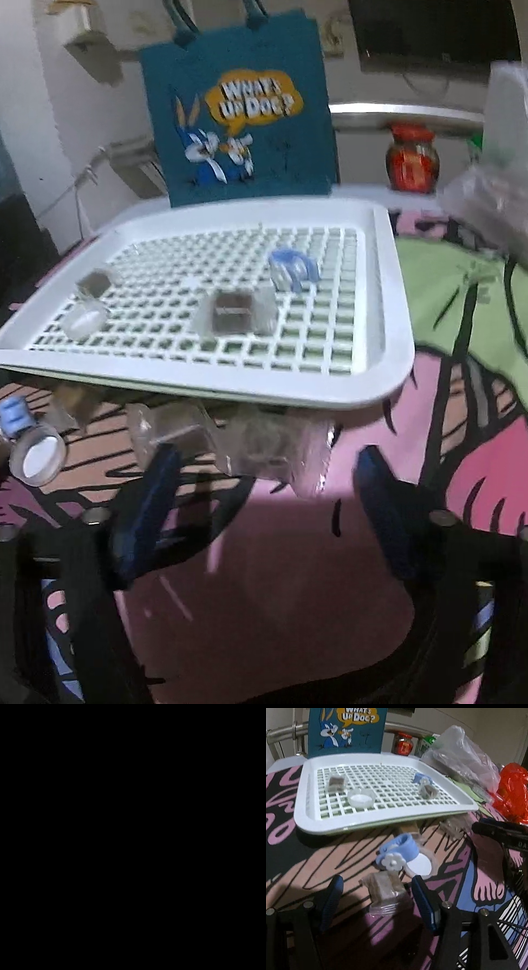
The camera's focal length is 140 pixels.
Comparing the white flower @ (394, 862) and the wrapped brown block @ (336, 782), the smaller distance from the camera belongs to the white flower.
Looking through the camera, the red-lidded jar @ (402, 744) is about 481 mm away.
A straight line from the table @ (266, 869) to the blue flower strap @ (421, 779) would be 311 mm long.
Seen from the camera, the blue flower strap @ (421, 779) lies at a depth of 279 mm.
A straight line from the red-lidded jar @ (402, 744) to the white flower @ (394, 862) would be 546 mm long.
